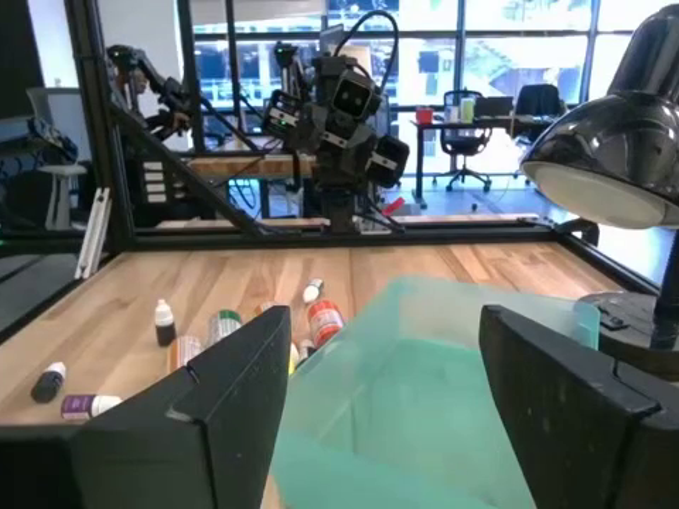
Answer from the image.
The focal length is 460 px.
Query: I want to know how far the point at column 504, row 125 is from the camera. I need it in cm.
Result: 375.6 cm.
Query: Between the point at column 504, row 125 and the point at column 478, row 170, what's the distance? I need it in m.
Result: 0.585 m.
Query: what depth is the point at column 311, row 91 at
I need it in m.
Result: 0.610 m.
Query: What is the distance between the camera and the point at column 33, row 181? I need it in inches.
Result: 35.6 in.
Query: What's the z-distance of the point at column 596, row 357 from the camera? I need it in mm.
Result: 79 mm.
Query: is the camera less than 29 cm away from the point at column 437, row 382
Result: No.
